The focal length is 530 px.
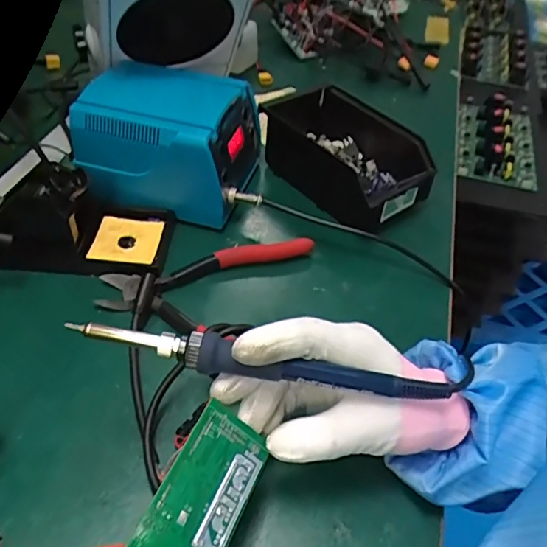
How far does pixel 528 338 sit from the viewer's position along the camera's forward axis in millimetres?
1305

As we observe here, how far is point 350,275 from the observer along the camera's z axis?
0.482 m

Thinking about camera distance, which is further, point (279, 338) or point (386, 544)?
point (386, 544)

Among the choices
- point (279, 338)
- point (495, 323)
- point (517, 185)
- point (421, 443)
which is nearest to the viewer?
point (279, 338)

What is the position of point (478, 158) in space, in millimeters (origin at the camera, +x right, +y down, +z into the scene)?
(404, -226, 1044)

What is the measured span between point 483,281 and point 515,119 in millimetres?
419

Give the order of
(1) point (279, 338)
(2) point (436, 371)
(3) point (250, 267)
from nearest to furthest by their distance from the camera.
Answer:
(1) point (279, 338) < (2) point (436, 371) < (3) point (250, 267)

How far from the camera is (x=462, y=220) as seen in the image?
3.281 feet

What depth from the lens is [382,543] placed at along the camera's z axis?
310mm

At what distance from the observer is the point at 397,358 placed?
309mm

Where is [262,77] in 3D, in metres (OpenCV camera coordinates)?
(-0.015, -0.273, 0.736)

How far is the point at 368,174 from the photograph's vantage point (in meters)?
0.573

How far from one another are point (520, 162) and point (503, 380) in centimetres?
90.6

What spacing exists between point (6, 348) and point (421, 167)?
40.0 cm

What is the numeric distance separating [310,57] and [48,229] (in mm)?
507

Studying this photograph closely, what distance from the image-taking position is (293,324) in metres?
0.282

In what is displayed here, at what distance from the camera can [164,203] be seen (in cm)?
48.9

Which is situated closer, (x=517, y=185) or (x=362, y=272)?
(x=362, y=272)

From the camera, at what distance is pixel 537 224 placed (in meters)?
0.955

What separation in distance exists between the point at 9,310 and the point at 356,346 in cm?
27.5

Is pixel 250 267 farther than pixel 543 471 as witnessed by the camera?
Yes

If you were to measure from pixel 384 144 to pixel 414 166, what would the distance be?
0.043 meters

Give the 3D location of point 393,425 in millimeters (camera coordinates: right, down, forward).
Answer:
(66, 84, 292)
